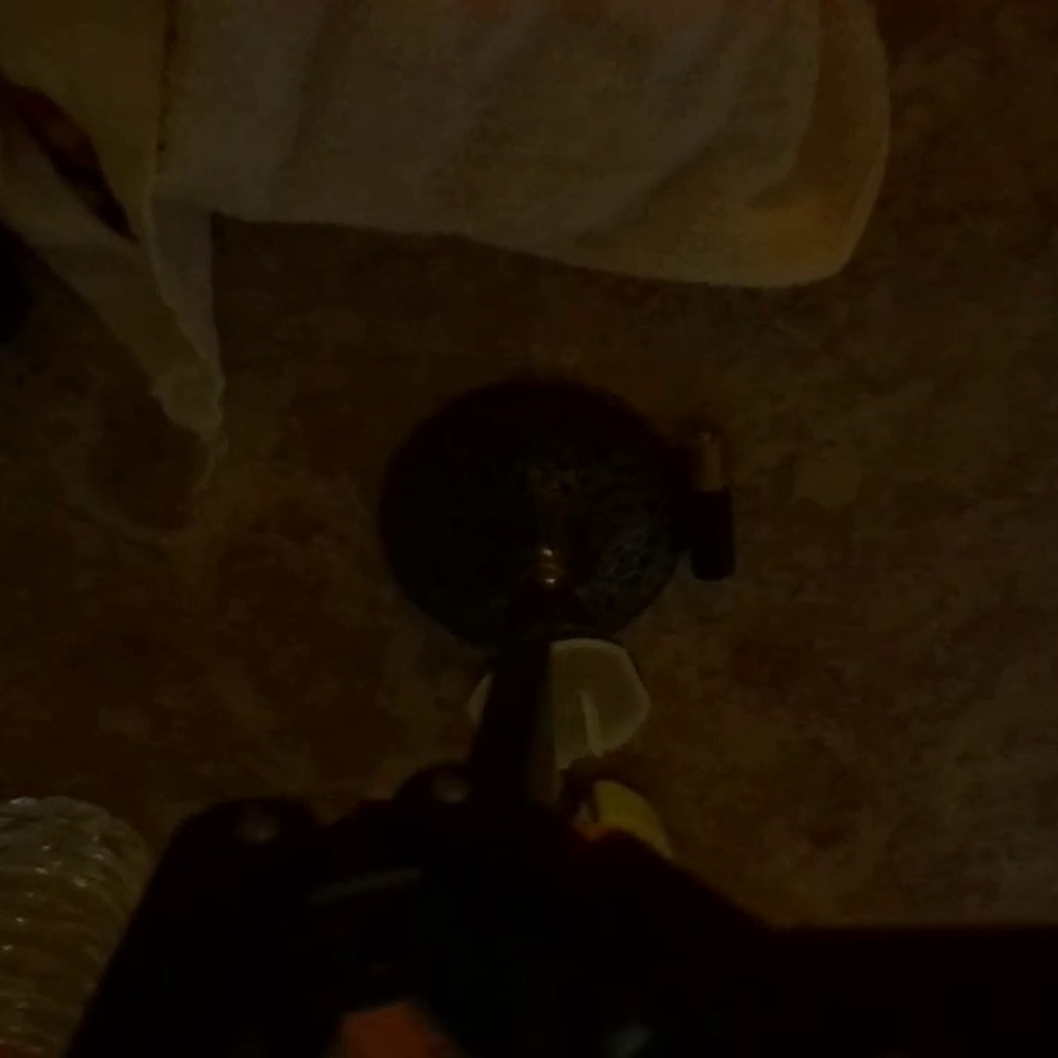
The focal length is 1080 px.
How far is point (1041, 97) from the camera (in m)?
0.295
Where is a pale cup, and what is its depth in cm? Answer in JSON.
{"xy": [604, 700], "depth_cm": 25.6}
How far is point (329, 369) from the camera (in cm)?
30.1
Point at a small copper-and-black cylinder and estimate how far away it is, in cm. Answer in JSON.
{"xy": [709, 507], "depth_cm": 32.9}
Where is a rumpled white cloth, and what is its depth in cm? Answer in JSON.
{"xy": [523, 147], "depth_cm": 25.5}
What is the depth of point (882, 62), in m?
0.274
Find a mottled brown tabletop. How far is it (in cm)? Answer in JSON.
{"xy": [949, 441], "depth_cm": 34.5}
